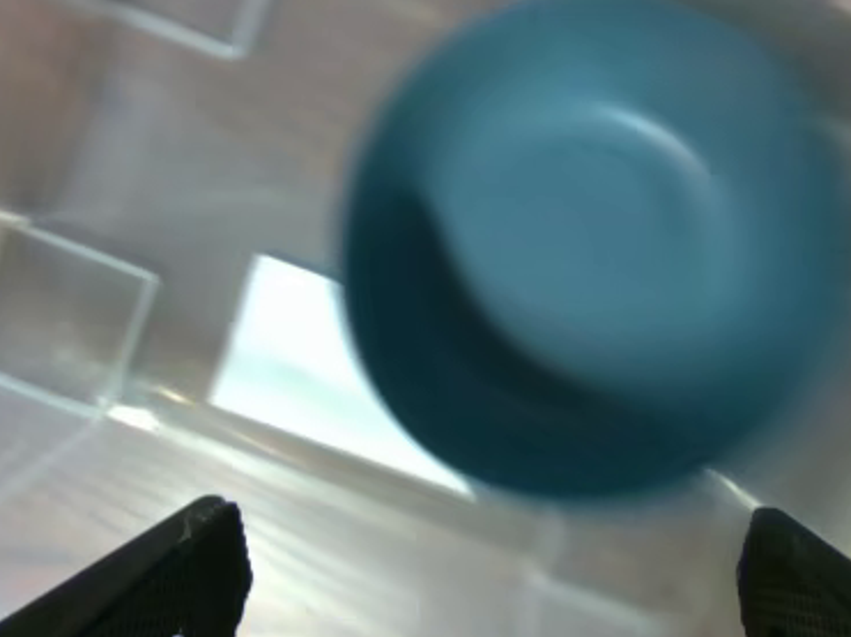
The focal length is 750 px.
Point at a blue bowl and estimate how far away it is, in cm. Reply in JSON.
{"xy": [599, 238], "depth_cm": 29.9}
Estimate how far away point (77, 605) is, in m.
0.07
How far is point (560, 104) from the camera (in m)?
0.28
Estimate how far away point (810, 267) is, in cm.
26.0
